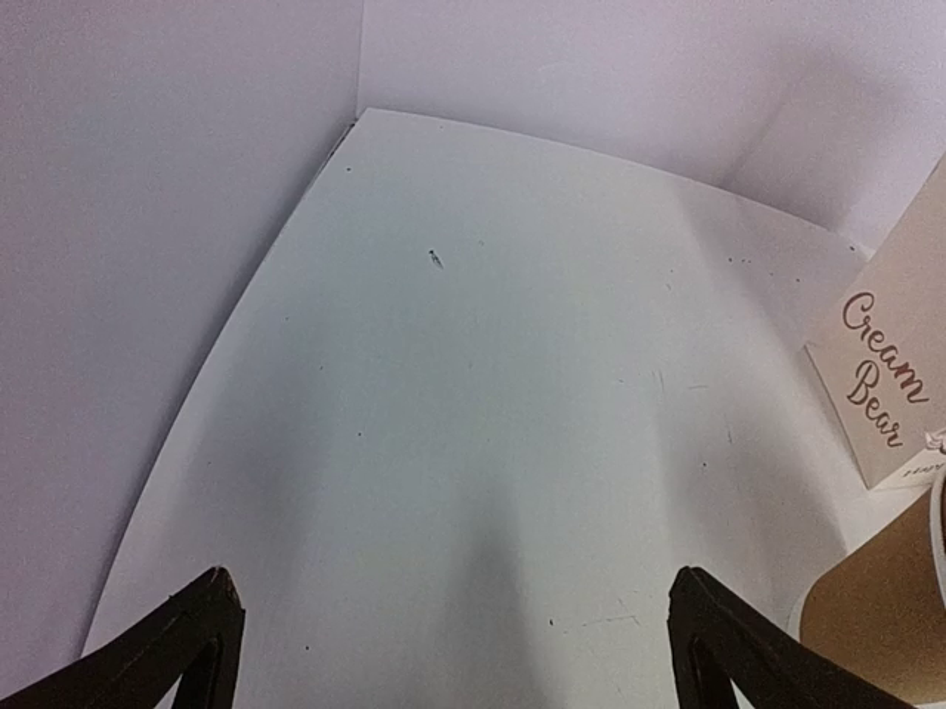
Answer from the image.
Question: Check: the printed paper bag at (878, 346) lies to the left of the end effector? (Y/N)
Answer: N

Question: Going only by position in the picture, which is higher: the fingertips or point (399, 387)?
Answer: point (399, 387)

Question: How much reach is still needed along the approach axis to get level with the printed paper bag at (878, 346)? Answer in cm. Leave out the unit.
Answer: 13.7

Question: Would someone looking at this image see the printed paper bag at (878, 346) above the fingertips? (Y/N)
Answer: Y

